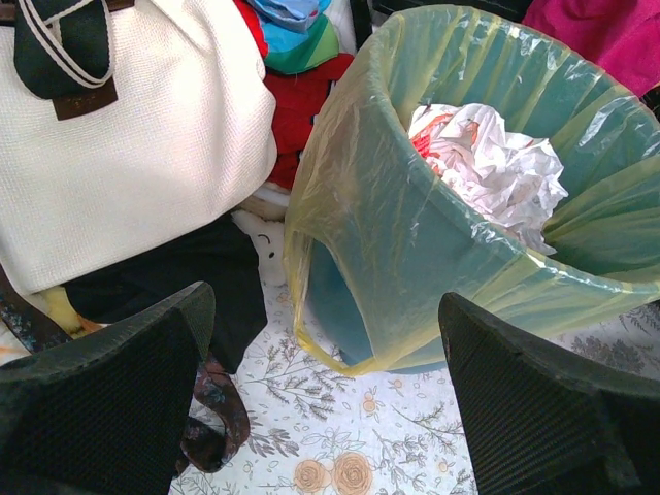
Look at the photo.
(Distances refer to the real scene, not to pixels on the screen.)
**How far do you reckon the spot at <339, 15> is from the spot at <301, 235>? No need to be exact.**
0.32 m

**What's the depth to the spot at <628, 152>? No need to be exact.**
0.31 m

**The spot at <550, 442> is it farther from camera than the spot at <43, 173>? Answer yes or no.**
No

